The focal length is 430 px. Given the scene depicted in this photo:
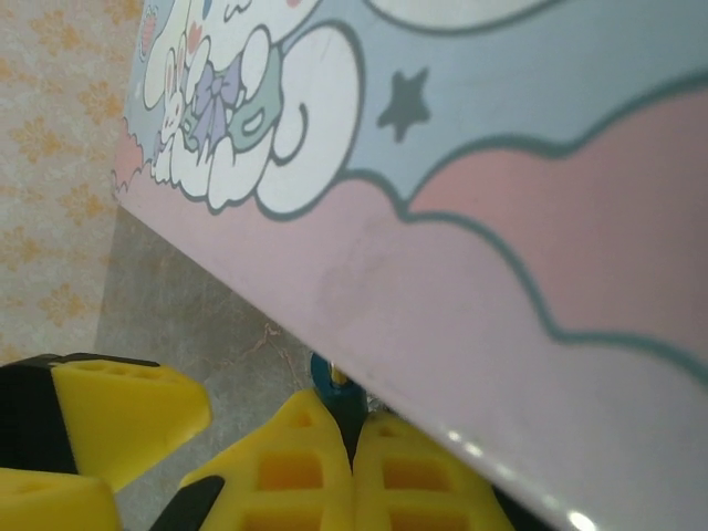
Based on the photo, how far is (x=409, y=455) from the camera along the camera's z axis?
0.231 ft

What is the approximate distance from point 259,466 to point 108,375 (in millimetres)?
132

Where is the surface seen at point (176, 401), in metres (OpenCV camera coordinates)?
(-0.071, 0.054, 0.167)

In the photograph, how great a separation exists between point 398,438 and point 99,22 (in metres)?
0.72

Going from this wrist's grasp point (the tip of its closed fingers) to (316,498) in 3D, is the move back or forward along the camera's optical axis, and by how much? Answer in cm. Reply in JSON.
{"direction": "back", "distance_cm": 3.5}

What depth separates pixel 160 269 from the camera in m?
0.35

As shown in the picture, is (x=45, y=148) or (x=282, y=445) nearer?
(x=282, y=445)

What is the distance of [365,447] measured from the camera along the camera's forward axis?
0.231 ft

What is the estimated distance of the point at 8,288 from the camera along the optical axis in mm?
550

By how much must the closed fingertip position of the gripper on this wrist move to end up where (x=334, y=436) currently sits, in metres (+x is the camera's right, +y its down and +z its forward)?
(-0.004, -0.005, -0.019)

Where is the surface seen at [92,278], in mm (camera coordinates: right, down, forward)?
(-375, 23, 605)

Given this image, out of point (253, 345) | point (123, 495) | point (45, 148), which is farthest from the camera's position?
point (45, 148)

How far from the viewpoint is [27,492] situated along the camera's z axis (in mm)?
86

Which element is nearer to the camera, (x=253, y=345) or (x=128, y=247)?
(x=253, y=345)

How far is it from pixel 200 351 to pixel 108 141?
0.48 m

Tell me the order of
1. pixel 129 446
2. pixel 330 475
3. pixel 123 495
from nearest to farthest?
pixel 330 475 → pixel 129 446 → pixel 123 495

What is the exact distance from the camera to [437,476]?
0.07 meters

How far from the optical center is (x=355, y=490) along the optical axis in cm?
5.9

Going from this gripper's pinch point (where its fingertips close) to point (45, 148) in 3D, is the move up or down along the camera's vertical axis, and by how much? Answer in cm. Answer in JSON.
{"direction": "up", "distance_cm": 18.3}

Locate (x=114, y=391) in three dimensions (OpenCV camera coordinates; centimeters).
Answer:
(-9.5, 5.0, 16.7)

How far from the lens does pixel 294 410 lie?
0.275ft

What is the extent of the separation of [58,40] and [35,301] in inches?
13.49

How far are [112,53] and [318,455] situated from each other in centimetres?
70.0

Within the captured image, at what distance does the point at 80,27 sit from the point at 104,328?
401mm

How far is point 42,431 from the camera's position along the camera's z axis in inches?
6.53

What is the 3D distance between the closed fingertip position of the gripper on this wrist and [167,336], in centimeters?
26.3
